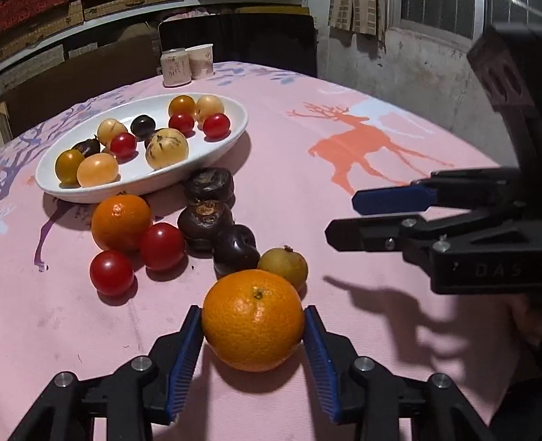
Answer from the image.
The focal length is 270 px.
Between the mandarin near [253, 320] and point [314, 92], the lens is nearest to the mandarin near [253, 320].
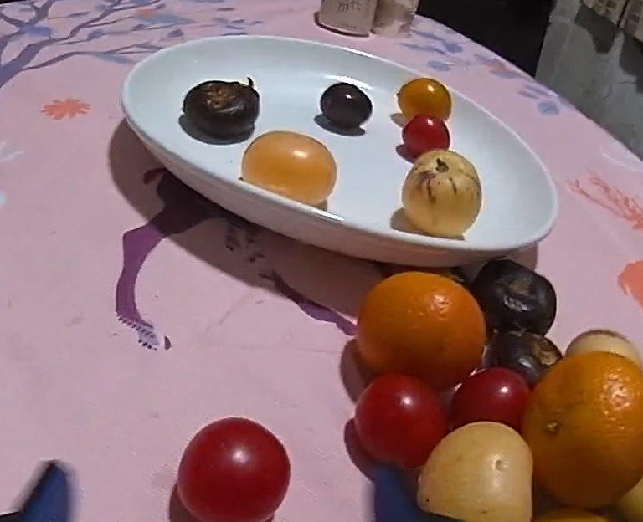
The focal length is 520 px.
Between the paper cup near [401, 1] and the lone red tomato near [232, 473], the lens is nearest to the lone red tomato.
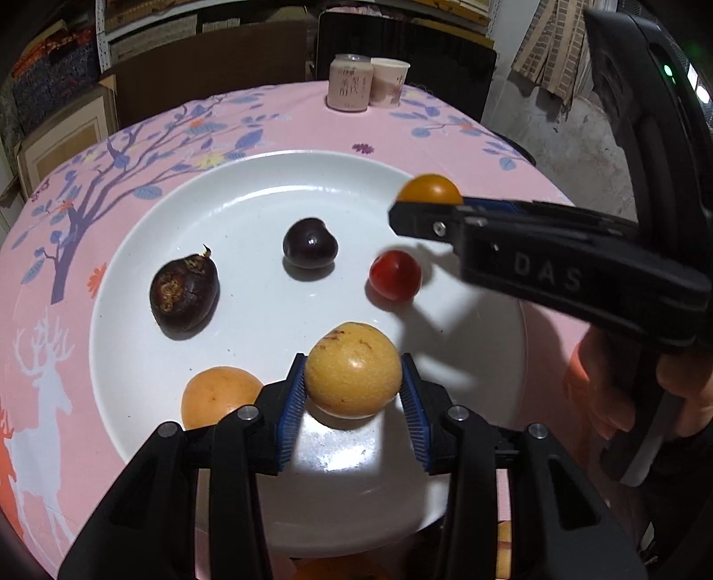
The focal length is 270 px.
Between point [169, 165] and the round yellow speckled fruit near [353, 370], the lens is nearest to the round yellow speckled fruit near [353, 370].
